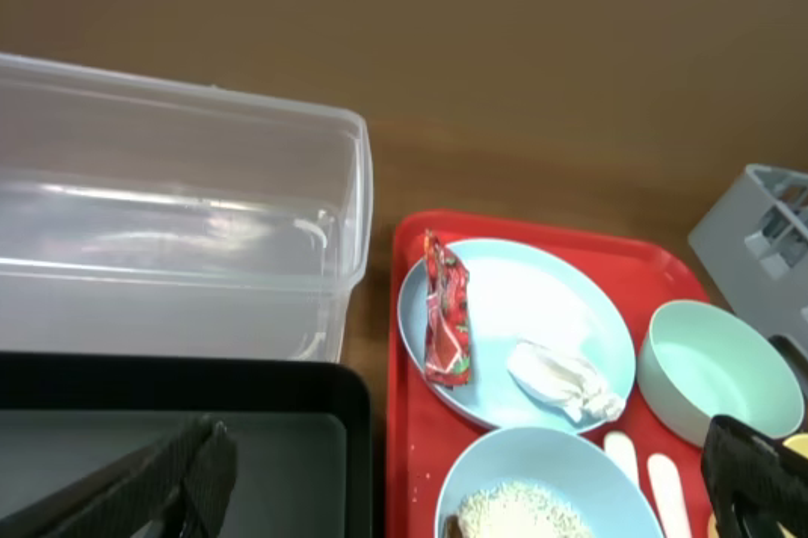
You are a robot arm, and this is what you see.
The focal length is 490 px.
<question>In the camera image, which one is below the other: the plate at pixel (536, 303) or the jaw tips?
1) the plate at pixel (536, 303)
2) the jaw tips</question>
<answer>2</answer>
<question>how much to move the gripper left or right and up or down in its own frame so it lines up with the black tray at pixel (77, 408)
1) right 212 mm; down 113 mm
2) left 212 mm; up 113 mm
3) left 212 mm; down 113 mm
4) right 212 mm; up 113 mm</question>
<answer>3</answer>
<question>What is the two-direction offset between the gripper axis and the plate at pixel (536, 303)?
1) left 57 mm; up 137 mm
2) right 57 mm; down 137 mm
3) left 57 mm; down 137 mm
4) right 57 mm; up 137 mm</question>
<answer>2</answer>
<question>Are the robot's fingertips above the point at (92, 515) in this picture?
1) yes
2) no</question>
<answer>1</answer>
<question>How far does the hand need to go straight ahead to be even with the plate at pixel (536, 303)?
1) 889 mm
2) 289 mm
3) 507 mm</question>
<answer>2</answer>
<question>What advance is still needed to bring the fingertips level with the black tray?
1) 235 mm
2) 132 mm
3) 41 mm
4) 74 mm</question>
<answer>2</answer>
